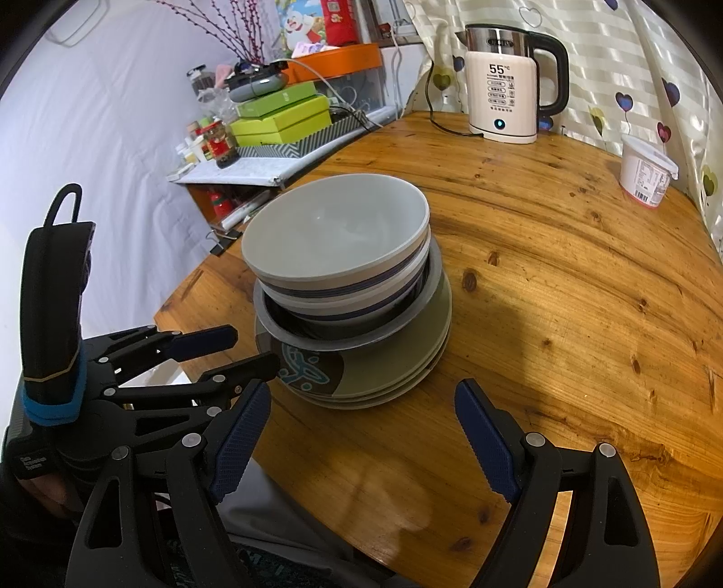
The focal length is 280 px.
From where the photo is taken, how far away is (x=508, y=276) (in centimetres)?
22.2

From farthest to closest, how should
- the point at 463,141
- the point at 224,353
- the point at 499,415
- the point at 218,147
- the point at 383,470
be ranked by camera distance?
the point at 218,147 → the point at 463,141 → the point at 224,353 → the point at 383,470 → the point at 499,415

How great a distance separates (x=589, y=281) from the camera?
196 mm

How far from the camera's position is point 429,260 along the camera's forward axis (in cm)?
16.7

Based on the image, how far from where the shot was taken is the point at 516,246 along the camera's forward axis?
24.1cm

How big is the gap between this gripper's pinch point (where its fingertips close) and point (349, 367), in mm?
46

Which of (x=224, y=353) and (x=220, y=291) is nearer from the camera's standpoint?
(x=224, y=353)

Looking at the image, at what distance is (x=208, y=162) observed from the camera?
2.507 ft

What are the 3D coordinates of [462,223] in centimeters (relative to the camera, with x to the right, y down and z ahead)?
(10.9, -9.0, 27.6)

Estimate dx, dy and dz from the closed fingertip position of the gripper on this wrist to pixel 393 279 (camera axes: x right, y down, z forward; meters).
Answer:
(0.015, -0.050, 0.004)

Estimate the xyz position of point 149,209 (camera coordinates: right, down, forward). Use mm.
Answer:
(-816, -376, 796)

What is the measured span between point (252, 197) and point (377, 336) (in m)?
1.007

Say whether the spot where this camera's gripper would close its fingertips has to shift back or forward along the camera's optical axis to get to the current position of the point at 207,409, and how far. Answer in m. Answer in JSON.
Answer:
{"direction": "back", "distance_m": 0.027}

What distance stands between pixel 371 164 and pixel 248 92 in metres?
0.373

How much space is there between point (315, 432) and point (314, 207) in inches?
6.23

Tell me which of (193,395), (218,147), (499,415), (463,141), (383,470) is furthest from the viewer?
(218,147)

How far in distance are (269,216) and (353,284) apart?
0.300 feet

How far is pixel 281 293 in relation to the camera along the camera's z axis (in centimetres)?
13.6

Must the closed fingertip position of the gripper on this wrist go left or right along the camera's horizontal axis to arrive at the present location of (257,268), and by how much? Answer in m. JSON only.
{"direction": "left", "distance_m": 0.052}

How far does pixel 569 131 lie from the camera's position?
15.59 inches

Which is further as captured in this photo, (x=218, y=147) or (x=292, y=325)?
(x=218, y=147)

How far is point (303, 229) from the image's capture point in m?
0.178

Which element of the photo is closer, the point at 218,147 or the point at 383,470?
the point at 383,470

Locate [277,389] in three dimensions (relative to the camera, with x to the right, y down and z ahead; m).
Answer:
(-0.066, 0.065, 0.205)

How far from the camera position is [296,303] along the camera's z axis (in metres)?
0.138

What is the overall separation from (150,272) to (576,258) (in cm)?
127.9

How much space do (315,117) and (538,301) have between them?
58.0 centimetres
